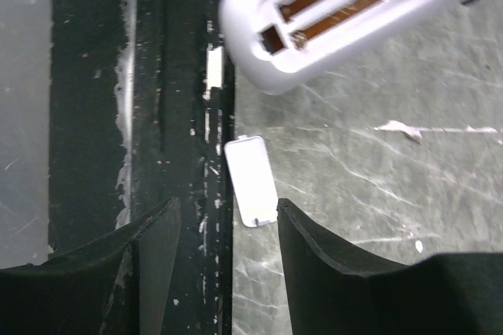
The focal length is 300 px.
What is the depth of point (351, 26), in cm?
11.2
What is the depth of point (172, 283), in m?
0.209
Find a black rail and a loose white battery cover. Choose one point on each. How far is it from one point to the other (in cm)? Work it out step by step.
Black rail: at (175, 139), depth ~ 21.0 cm
Loose white battery cover: at (251, 181), depth ~ 21.0 cm
Difference across the image ~ 6.1 cm
Depth difference = 21.0 - 21.0 = 0.0 cm
Distance = sqrt(difference across the image**2 + depth difference**2) = sqrt(6.1**2 + 0.0**2) = 6.1 cm
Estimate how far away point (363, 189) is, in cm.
21.5
